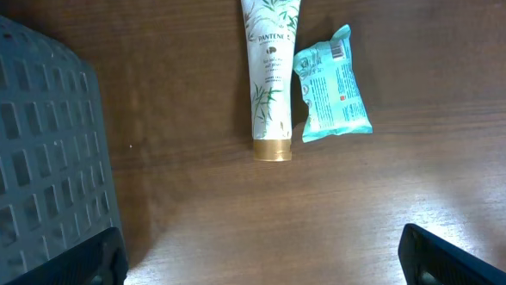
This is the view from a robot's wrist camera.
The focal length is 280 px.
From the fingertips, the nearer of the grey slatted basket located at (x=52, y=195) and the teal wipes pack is the grey slatted basket.
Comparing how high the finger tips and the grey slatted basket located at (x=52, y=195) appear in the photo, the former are lower.
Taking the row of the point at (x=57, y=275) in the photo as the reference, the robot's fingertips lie above it.
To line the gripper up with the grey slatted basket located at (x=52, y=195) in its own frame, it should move 18.6 cm left and 7.6 cm down.
